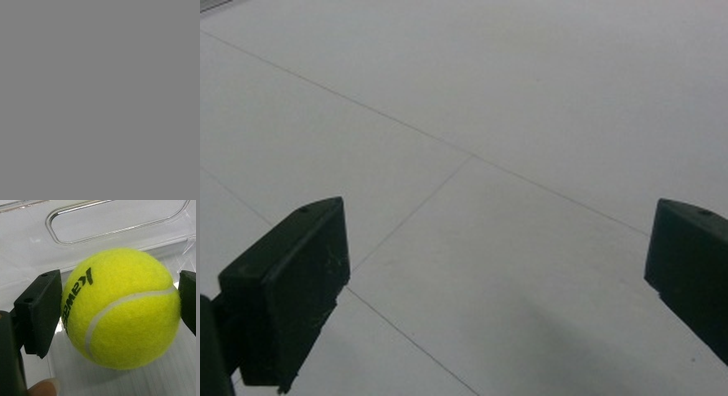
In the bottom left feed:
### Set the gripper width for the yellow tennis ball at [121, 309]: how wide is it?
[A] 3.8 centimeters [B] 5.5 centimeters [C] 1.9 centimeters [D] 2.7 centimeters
B

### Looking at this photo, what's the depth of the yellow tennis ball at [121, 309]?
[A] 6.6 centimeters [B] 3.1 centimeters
A

